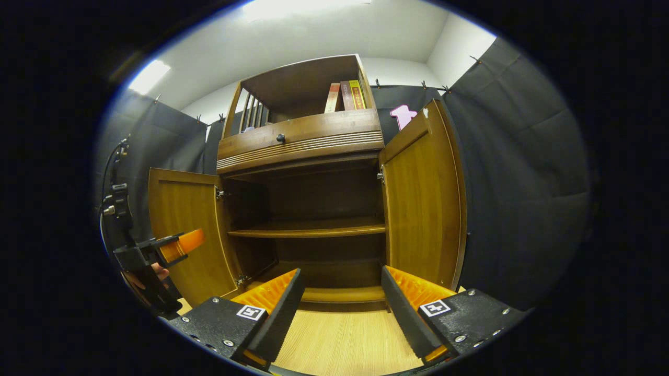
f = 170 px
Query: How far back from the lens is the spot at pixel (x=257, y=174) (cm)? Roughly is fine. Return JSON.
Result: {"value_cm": 54}
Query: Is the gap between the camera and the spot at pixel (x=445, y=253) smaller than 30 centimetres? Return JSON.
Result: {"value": true}
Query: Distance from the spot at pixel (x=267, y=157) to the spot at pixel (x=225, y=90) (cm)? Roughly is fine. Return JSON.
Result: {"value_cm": 185}
